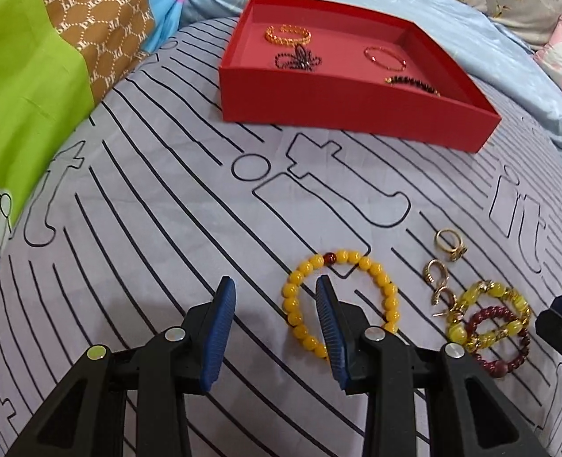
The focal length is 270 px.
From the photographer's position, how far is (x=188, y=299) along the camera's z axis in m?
0.132

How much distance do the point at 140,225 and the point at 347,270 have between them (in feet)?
0.403

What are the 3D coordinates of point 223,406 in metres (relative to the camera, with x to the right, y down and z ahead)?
(-0.027, 0.086, 0.109)

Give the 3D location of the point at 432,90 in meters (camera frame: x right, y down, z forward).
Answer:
(0.176, -0.155, 0.249)

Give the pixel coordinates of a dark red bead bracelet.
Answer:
(508, 362)

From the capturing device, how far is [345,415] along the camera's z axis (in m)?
0.111

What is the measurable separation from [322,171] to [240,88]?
80 millimetres

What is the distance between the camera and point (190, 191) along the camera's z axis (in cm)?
16.1

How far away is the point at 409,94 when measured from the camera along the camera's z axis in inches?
6.38

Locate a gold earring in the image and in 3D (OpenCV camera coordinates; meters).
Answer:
(435, 273), at (0.097, 0.030, 0.151)

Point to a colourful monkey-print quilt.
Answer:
[9, 79]

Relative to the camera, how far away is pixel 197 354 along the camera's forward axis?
2.86 inches

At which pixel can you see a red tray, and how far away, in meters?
(344, 110), 0.182 meters

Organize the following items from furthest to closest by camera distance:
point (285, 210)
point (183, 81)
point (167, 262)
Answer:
1. point (183, 81)
2. point (285, 210)
3. point (167, 262)

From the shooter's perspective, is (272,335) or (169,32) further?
(169,32)

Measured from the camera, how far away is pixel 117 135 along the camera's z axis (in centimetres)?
17.8

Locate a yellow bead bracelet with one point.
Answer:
(380, 278)

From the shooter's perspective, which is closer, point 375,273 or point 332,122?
point 375,273

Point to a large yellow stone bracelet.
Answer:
(495, 296)

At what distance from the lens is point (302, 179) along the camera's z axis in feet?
0.570

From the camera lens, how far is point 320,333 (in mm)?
131

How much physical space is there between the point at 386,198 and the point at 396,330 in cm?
8.6

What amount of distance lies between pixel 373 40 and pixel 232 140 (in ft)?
0.978
